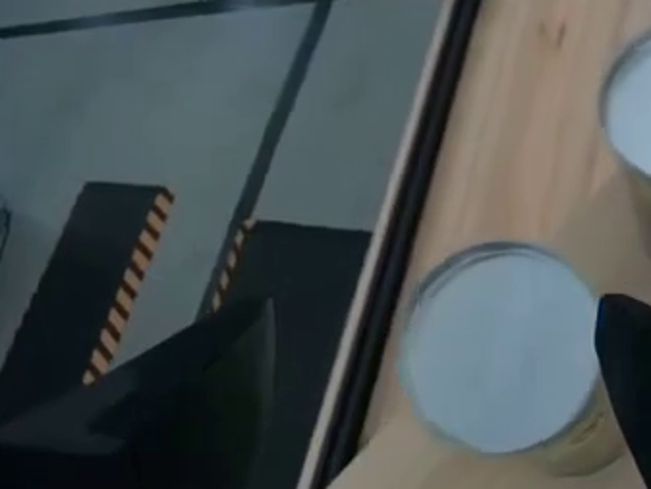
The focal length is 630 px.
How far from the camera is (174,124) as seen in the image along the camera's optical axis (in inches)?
85.71

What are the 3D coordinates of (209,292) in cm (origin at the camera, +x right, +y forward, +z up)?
(-31.2, 177.1, -13.1)

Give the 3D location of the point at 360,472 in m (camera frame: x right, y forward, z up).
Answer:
(0.018, 0.304, -0.109)

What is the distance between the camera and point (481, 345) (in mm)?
195

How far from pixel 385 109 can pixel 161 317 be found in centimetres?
85.8

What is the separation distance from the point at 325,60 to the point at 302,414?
1052mm

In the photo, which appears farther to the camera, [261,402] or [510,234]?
[510,234]

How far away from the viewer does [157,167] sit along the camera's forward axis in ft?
6.976

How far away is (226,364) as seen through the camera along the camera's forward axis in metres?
0.082

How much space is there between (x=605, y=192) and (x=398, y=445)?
0.510ft

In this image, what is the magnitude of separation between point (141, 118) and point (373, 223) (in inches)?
44.34

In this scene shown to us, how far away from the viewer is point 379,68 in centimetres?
176.9

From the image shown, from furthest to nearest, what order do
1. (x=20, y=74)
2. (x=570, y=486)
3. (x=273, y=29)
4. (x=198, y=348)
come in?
1. (x=20, y=74)
2. (x=273, y=29)
3. (x=570, y=486)
4. (x=198, y=348)

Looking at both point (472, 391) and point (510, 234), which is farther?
point (510, 234)

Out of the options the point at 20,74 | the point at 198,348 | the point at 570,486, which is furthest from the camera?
the point at 20,74

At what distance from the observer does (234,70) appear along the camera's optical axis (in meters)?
2.124

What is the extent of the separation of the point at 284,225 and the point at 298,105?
0.416 metres

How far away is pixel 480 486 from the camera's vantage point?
271 mm

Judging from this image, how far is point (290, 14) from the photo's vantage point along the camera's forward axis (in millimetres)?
2085

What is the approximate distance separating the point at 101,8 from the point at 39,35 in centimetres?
40.5

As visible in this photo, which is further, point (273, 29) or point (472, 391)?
point (273, 29)

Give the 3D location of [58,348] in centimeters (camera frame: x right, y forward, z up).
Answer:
(-78.2, 195.8, -30.7)

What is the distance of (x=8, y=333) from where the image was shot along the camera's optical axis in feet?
7.106
